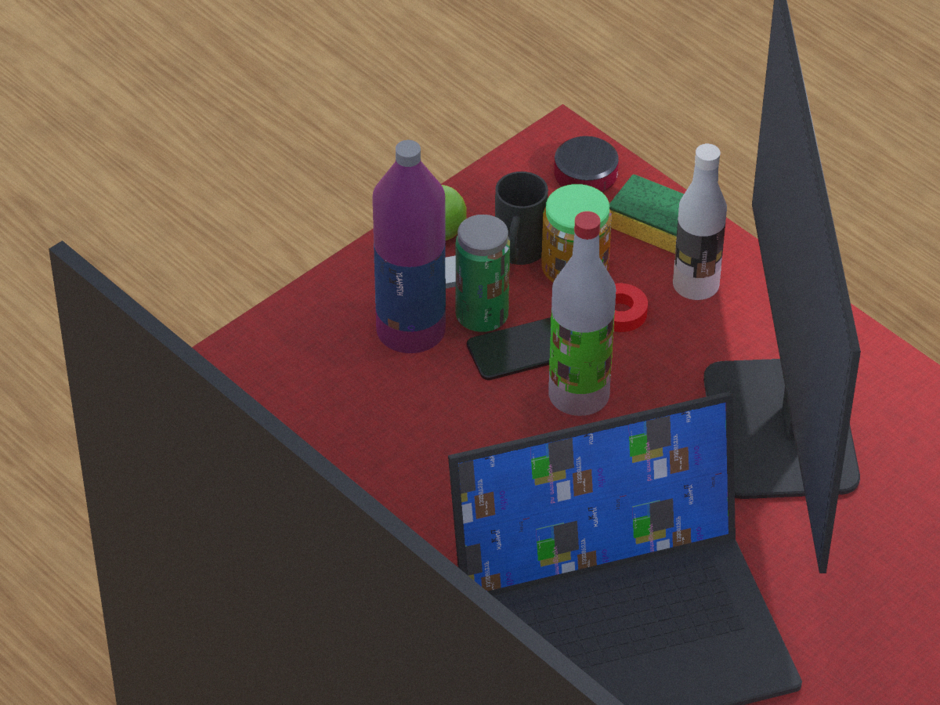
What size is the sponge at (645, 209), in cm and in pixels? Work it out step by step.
Real span ≈ 9.0 cm
Endpoints: (614, 197), (677, 222)
Span in pixels = √((677 - 614)² + (222 - 197)²) = 68 px
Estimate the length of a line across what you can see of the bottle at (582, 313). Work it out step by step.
Real span ≈ 7.5 cm
Endpoints: (552, 312), (614, 315)
Span in pixels = √((614 - 552)² + (315 - 312)²) = 62 px
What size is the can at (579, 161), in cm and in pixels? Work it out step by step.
Real span ≈ 8.4 cm
Endpoints: (554, 158), (617, 166)
Span in pixels = √((617 - 554)² + (166 - 158)²) = 64 px
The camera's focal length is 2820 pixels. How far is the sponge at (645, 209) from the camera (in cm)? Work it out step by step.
Depth = focal length · real span / span in pixels = 2820 · 9.0 / 68 = 373.2 cm
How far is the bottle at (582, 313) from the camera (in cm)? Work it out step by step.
Depth = focal length · real span / span in pixels = 2820 · 7.5 / 62 = 341.1 cm
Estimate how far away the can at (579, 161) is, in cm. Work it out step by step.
Depth = focal length · real span / span in pixels = 2820 · 8.4 / 64 = 370.1 cm
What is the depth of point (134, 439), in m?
3.38
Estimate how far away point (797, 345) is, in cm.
328.7
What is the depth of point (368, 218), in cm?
498.5
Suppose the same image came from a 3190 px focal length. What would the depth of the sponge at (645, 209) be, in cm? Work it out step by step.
Depth = focal length · real span / span in pixels = 3190 · 9.0 / 68 = 422.2 cm
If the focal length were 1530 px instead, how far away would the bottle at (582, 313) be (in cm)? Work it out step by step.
Depth = focal length · real span / span in pixels = 1530 · 7.5 / 62 = 185.1 cm
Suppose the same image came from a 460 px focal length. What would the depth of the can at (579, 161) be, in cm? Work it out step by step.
Depth = focal length · real span / span in pixels = 460 · 8.4 / 64 = 60.4 cm
